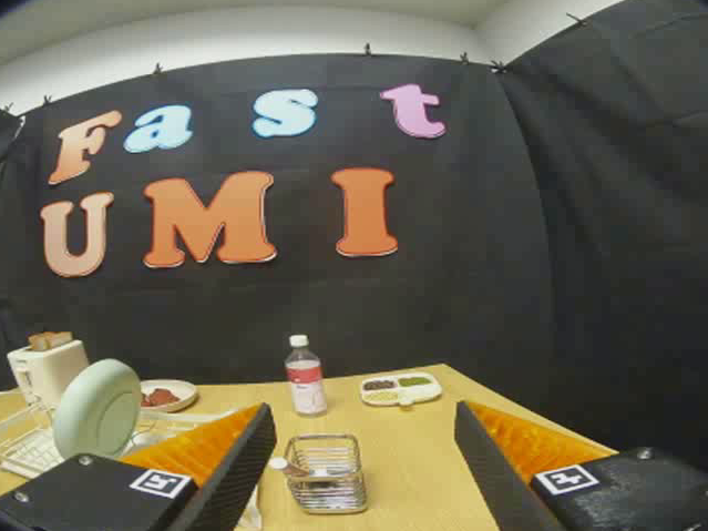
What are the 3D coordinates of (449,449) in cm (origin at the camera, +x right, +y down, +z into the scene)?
(14.5, 31.4, 46.5)

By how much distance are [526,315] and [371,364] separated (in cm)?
44.1

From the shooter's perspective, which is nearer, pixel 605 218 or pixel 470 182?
pixel 605 218

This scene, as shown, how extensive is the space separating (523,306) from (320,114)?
791 millimetres

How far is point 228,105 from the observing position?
0.858 metres

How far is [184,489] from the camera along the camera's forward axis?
0.065 metres

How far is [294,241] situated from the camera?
84.4 cm

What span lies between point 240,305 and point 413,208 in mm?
498

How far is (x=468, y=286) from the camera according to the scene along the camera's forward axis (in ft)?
2.914

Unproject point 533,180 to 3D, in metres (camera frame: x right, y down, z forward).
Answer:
(0.512, -0.286, 0.925)

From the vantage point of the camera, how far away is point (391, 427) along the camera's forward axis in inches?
22.23

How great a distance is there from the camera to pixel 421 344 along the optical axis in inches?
33.91

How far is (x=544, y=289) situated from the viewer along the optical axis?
898 mm

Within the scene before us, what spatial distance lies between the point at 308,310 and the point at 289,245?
0.595ft

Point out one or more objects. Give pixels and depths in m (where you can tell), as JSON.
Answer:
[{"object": "spoon", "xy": [289, 468], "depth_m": 0.302}, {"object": "dish rack", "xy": [7, 430]}]

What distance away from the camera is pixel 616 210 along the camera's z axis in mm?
695

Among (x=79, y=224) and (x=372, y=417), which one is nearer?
(x=372, y=417)

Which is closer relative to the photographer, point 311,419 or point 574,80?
point 311,419
